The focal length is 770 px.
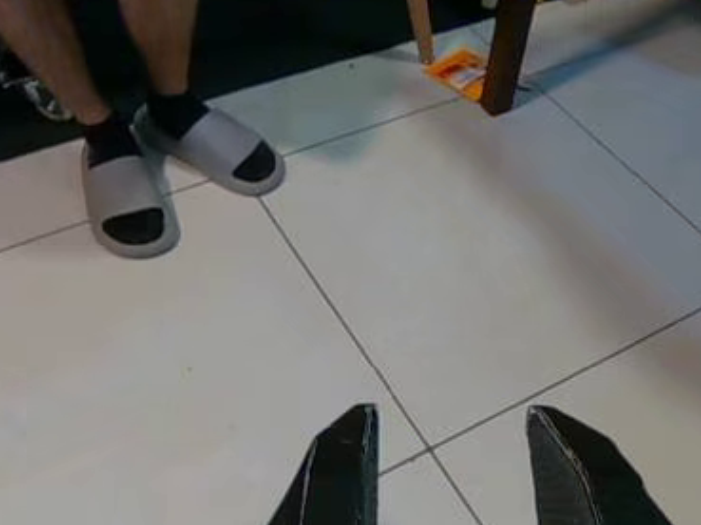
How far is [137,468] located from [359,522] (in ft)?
2.871

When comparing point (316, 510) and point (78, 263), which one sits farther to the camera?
point (78, 263)

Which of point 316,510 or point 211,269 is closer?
point 316,510

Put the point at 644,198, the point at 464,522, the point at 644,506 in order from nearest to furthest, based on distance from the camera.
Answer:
1. the point at 644,506
2. the point at 464,522
3. the point at 644,198

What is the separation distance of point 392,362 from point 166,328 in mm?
298

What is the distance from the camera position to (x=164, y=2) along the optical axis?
0.943 m

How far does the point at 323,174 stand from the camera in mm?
1216

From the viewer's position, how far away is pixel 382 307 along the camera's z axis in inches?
41.03

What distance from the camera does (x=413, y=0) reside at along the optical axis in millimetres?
1323

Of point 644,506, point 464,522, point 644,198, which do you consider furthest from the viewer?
point 644,198

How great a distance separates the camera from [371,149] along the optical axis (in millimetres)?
1253

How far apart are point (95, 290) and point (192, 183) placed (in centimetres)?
22.9

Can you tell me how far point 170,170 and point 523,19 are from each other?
578 millimetres

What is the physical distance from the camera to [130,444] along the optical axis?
91.3 cm

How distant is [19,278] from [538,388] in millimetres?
704

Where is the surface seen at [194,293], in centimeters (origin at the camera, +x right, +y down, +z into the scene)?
(-20.8, 4.4, 105.9)

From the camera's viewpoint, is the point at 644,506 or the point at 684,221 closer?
the point at 644,506

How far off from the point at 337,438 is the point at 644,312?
40.15 inches

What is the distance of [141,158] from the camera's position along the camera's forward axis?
1.133 meters

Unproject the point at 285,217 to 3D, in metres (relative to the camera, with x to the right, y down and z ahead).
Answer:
(-0.093, -0.062, 1.153)

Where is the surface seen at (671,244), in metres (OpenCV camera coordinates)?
(0.468, -0.025, 1.117)

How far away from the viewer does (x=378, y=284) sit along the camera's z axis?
3.510 ft

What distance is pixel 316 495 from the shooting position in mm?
86
